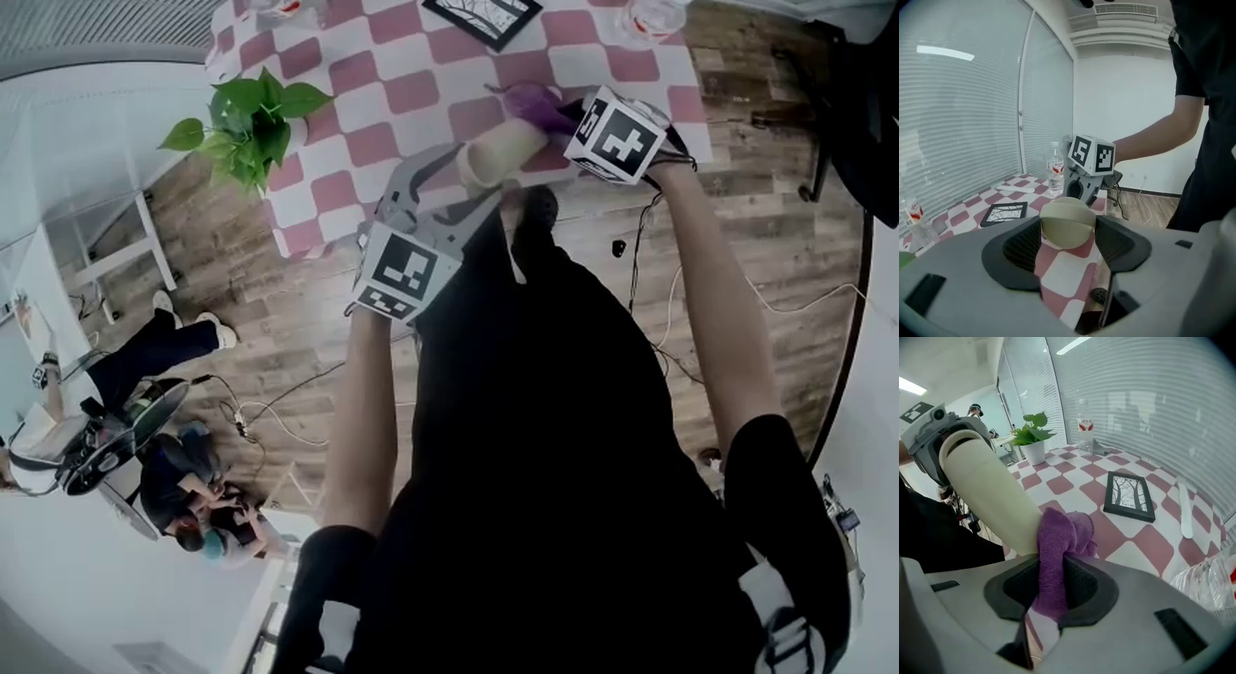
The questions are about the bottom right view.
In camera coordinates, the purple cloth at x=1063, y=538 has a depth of 0.101 metres.
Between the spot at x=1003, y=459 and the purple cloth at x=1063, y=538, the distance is 3.134 metres.
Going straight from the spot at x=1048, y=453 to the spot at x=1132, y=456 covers 0.415 metres.
